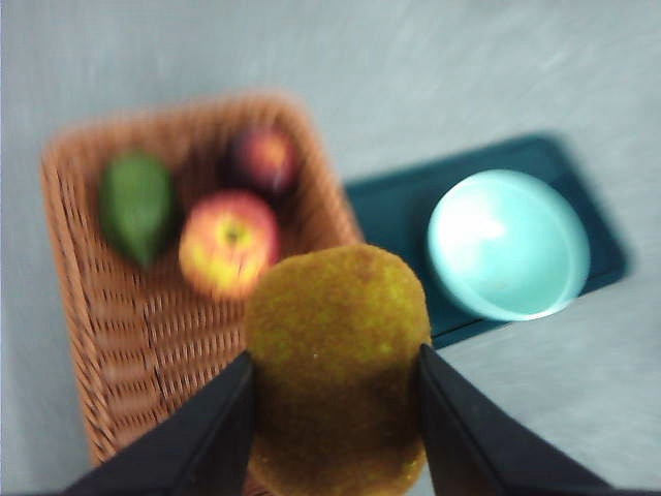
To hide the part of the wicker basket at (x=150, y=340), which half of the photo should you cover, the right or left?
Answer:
Left.
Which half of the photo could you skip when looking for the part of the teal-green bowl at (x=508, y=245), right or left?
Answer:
Left.
